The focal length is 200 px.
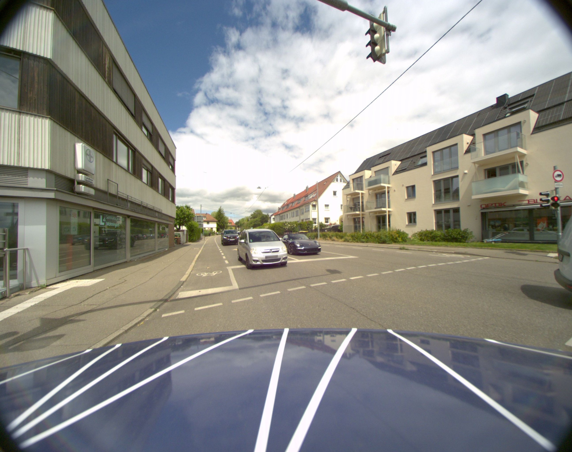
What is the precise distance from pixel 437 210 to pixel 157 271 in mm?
22343

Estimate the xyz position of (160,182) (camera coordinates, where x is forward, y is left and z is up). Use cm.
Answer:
(1729, 1094, 392)

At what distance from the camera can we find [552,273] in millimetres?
3493

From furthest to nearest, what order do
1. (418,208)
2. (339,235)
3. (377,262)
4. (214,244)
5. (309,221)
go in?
1. (309,221)
2. (214,244)
3. (339,235)
4. (418,208)
5. (377,262)

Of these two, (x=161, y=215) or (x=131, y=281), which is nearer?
(x=131, y=281)

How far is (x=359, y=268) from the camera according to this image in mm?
7944

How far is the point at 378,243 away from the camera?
18.6 m

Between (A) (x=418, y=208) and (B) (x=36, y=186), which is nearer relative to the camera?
(B) (x=36, y=186)

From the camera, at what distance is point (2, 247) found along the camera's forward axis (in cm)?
467

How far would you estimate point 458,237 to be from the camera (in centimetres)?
1558

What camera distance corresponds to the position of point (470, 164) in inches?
645

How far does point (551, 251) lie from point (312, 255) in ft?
31.2

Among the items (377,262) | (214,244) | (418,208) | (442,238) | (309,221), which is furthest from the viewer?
(309,221)

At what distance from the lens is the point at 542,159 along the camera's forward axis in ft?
42.8

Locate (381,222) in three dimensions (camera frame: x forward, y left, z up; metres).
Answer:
(24.25, -11.38, 0.71)

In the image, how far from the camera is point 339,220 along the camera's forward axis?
43365 millimetres

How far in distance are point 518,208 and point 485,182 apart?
8.28ft

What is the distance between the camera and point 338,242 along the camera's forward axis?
2236cm

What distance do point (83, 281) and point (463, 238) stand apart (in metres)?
22.0

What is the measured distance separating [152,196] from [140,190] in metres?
2.21

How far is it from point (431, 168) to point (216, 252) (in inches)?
828

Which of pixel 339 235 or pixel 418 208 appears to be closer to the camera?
pixel 418 208

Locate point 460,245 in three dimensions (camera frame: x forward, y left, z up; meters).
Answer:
(13.64, -11.74, -1.18)
